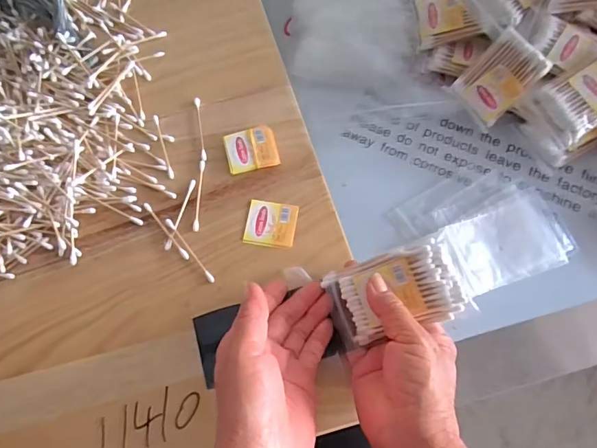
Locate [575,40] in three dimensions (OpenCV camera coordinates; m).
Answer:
(0.268, -0.178, 0.452)

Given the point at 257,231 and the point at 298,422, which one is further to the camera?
the point at 257,231

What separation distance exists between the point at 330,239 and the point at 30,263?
0.273 meters

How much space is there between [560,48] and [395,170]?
0.192 meters

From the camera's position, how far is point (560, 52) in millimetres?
450

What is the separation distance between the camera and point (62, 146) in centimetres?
42.0

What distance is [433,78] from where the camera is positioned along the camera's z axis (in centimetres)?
51.7

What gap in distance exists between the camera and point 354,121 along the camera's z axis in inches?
19.41

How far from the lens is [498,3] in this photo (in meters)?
0.451

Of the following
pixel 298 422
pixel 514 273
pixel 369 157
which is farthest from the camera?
pixel 369 157

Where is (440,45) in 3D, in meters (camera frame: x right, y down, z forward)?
(0.152, -0.193, 0.492)

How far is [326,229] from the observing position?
0.400 meters

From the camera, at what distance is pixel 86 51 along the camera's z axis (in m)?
0.457

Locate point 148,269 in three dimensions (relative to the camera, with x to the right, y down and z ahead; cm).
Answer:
(-13.4, 4.0, 39.0)

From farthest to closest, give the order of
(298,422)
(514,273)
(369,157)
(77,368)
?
(369,157), (514,273), (77,368), (298,422)

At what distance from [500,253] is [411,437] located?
22.9 centimetres

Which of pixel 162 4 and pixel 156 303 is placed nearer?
pixel 156 303

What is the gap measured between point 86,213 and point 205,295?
0.453 feet

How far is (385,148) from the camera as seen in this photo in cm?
48.6

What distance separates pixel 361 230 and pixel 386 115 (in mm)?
132

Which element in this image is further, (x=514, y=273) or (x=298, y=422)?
(x=514, y=273)

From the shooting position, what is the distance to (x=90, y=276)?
391 millimetres

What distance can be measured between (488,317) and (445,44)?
289 millimetres
